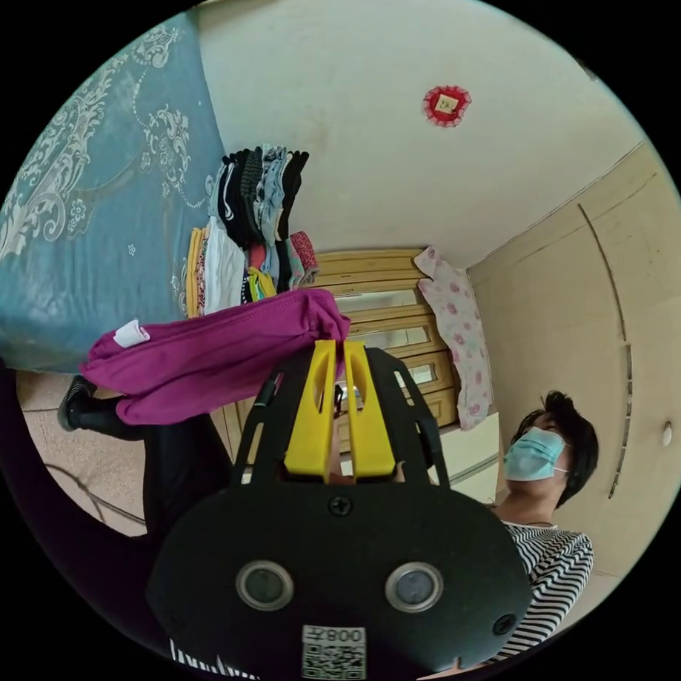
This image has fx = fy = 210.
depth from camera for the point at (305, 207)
around 190.9 centimetres

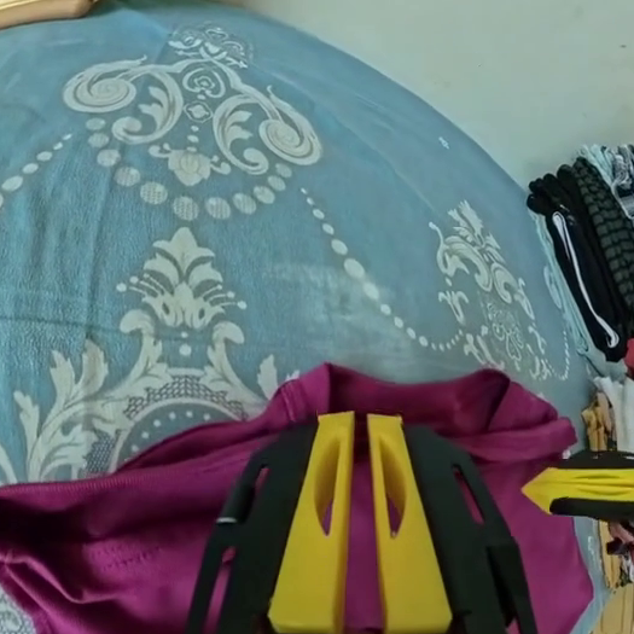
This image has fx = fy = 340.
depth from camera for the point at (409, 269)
around 48.1 centimetres

